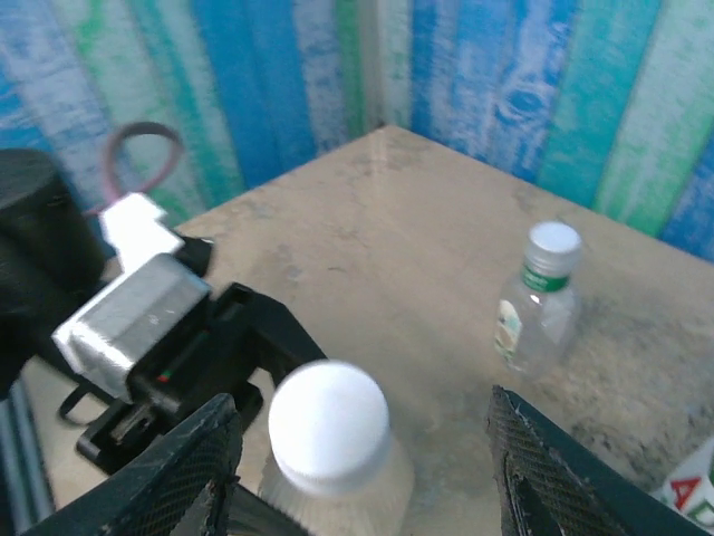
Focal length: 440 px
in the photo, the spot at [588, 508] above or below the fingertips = below
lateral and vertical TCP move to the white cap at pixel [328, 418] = 1.1 cm to the left and 3.3 cm down
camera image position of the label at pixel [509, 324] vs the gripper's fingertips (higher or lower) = higher
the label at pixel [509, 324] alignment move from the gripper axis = 13.6 cm to the right and 16.3 cm down
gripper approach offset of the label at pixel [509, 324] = 26.5 cm
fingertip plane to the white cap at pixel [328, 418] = 3.0 cm
